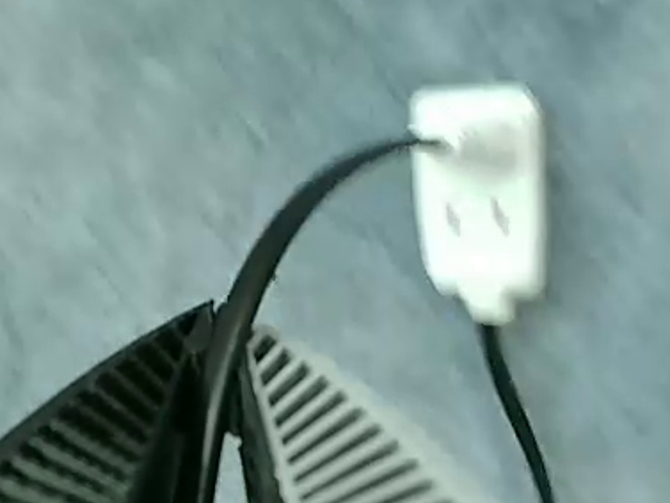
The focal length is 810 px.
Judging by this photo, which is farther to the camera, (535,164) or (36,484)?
(535,164)

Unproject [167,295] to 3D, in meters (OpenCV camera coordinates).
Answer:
(-0.049, 0.013, 0.235)

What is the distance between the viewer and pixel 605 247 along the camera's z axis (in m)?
0.226

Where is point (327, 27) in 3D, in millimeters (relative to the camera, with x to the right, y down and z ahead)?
(-2, -59, 210)

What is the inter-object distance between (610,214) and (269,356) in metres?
0.135

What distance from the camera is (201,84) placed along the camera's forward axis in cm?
21.6

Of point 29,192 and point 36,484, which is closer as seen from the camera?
point 36,484

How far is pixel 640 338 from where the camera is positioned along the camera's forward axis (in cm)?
23.3

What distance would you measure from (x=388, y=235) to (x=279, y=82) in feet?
0.170

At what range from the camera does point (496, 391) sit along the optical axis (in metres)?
0.239

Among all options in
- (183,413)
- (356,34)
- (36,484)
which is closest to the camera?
(36,484)

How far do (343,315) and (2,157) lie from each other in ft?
0.361

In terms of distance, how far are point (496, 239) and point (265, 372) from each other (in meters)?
0.119

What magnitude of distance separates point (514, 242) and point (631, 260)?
0.032m

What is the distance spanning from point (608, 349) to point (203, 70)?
0.441 ft

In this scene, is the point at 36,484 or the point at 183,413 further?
the point at 183,413

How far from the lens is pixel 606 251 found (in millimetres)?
226

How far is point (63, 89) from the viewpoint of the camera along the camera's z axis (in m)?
0.220

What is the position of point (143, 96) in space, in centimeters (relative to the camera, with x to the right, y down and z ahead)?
(-5.3, -4.3, 21.9)

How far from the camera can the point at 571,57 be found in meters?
0.212

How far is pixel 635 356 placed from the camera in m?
0.234

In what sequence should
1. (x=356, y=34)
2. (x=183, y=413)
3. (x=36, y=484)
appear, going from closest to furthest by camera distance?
(x=36, y=484) < (x=183, y=413) < (x=356, y=34)

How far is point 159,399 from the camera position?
110 mm
